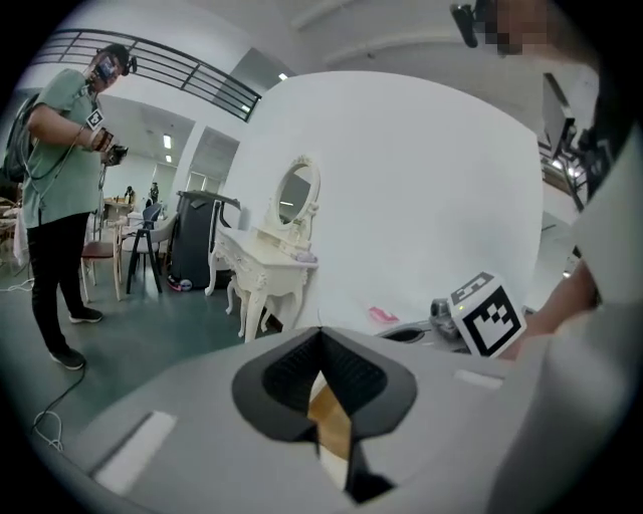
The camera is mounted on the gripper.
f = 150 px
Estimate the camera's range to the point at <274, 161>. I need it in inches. 62.6
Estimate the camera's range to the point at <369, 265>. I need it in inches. 35.3
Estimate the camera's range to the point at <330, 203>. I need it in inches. 43.3
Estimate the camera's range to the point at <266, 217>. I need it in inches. 58.3
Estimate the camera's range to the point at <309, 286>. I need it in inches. 45.4
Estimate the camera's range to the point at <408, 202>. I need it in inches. 30.6
